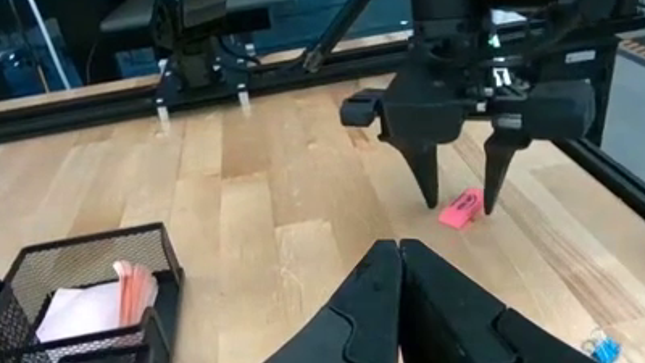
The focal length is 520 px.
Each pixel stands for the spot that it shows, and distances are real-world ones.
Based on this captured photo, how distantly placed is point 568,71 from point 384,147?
37.2cm

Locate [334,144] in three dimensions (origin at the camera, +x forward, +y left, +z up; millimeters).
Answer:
(568, -13, 40)

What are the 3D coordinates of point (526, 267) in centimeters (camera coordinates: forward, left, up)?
(36.9, -14.6, -6.1)

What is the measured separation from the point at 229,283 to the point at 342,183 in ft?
0.511

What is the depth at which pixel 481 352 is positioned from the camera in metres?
0.061

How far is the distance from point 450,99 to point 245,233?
21.3 centimetres

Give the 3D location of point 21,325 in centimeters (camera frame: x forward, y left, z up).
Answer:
(27.4, 15.7, -7.5)

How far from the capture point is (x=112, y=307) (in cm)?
36.7

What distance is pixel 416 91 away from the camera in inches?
13.82

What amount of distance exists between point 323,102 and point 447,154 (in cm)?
21.3

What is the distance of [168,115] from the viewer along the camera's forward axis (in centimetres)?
70.2

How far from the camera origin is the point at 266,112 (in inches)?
26.28

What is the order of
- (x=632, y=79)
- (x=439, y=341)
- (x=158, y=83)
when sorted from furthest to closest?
(x=632, y=79)
(x=158, y=83)
(x=439, y=341)

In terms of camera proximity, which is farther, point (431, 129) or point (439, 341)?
point (431, 129)

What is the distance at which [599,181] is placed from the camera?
45.2 centimetres

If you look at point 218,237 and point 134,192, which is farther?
point 134,192

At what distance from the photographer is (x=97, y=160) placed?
614 millimetres

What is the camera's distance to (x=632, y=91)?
8.090 feet

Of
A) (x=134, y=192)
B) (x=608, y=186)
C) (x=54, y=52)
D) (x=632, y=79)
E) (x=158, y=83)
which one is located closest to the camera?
(x=608, y=186)

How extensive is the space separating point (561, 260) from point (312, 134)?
1.020 ft

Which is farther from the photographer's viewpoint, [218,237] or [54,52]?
[54,52]

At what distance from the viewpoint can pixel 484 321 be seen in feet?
0.226
